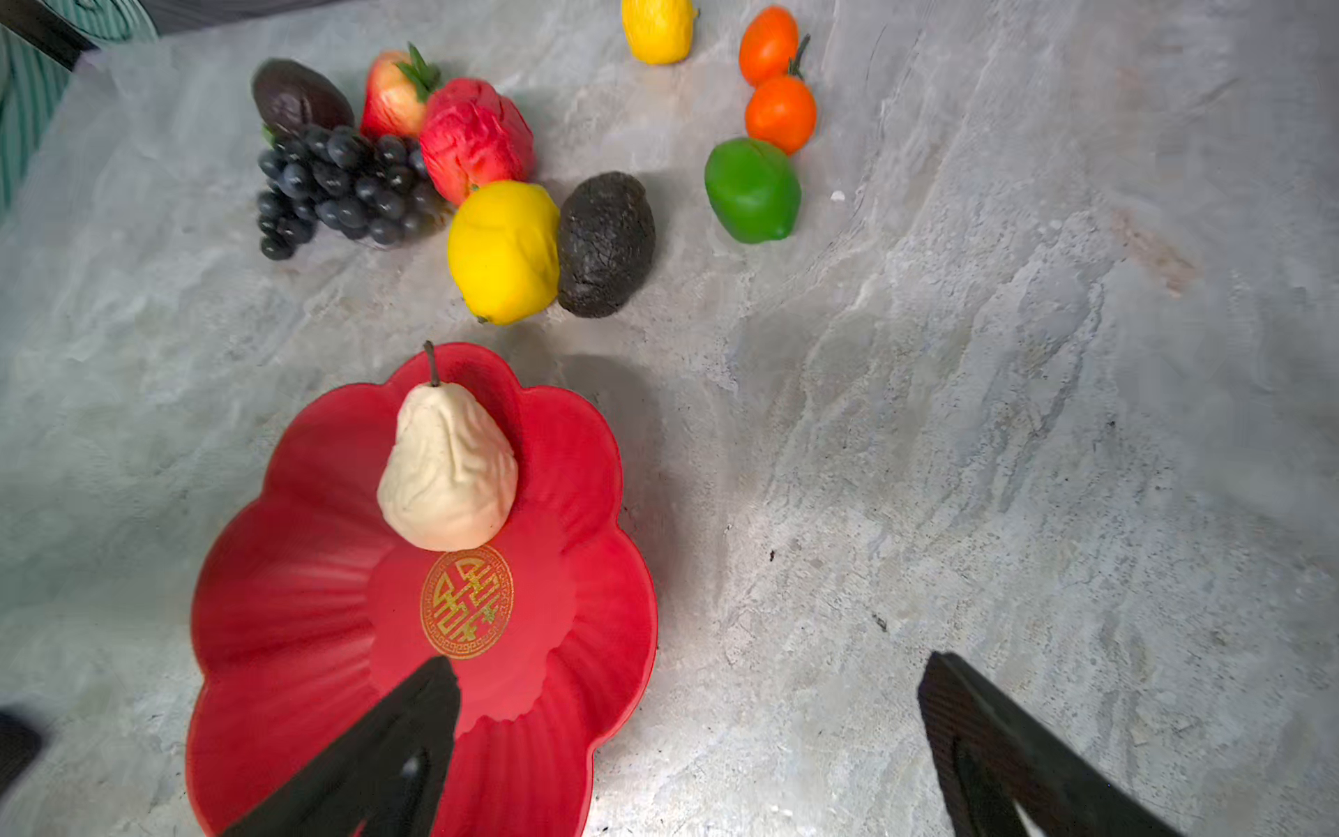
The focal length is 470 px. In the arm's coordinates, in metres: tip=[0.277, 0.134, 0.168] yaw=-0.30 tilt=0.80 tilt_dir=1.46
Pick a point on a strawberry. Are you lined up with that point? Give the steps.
Strawberry: at (402, 77)
Going straight down, the gripper lands at: (740, 616)
Offset right in the image ~ -0.226 m
Offset up in the image ~ 0.338 m
Image right, in the arm's axes = (cos(yaw), sin(yaw)) = (cos(-0.30), sin(-0.30)) = (0.955, -0.296)
Image up, in the arm's axes = (-sin(yaw), cos(yaw)) = (0.296, 0.955)
Move = offset right * image right + offset up * image up = -0.226 * (0.955, -0.296) + 0.338 * (0.296, 0.955) = (-0.116, 0.390) m
New position = tip + move = (0.277, 0.134) + (-0.116, 0.390) = (0.161, 0.524) m
Distance to move = sqrt((-0.116)**2 + 0.390**2) = 0.407 m
Lined up (within 0.02 m)? 0.407 >= 0.02, so no
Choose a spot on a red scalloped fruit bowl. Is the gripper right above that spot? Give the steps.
Red scalloped fruit bowl: at (328, 605)
Going straight down, the gripper lands at: (740, 616)
Offset right in the image ~ -0.243 m
Offset up in the image ~ 0.004 m
Image right, in the arm's axes = (cos(yaw), sin(yaw)) = (cos(-0.30), sin(-0.30)) = (0.955, -0.296)
Image up, in the arm's axes = (-sin(yaw), cos(yaw)) = (0.296, 0.955)
Move = offset right * image right + offset up * image up = -0.243 * (0.955, -0.296) + 0.004 * (0.296, 0.955) = (-0.231, 0.076) m
New position = tip + move = (0.277, 0.134) + (-0.231, 0.076) = (0.046, 0.210) m
Distance to move = sqrt((-0.231)**2 + 0.076**2) = 0.243 m
Lined up (within 0.02 m)? 0.243 >= 0.02, so no
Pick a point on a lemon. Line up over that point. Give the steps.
Lemon: at (504, 228)
Going straight down, the gripper lands at: (740, 616)
Offset right in the image ~ -0.124 m
Offset up in the image ~ 0.197 m
Image right, in the arm's axes = (cos(yaw), sin(yaw)) = (cos(-0.30), sin(-0.30)) = (0.955, -0.296)
Image up, in the arm's axes = (-sin(yaw), cos(yaw)) = (0.296, 0.955)
Move = offset right * image right + offset up * image up = -0.124 * (0.955, -0.296) + 0.197 * (0.296, 0.955) = (-0.060, 0.225) m
New position = tip + move = (0.277, 0.134) + (-0.060, 0.225) = (0.217, 0.359) m
Distance to move = sqrt((-0.060)**2 + 0.225**2) = 0.233 m
Lined up before moving (within 0.02 m)? 0.233 >= 0.02, so no
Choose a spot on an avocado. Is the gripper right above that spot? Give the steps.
Avocado: at (607, 224)
Going straight down, the gripper lands at: (740, 616)
Offset right in the image ~ -0.063 m
Offset up in the image ~ 0.193 m
Image right, in the arm's axes = (cos(yaw), sin(yaw)) = (cos(-0.30), sin(-0.30)) = (0.955, -0.296)
Image up, in the arm's axes = (-sin(yaw), cos(yaw)) = (0.296, 0.955)
Move = offset right * image right + offset up * image up = -0.063 * (0.955, -0.296) + 0.193 * (0.296, 0.955) = (-0.003, 0.203) m
New position = tip + move = (0.277, 0.134) + (-0.003, 0.203) = (0.274, 0.337) m
Distance to move = sqrt((-0.003)**2 + 0.203**2) = 0.203 m
Lined up (within 0.02 m)? 0.203 >= 0.02, so no
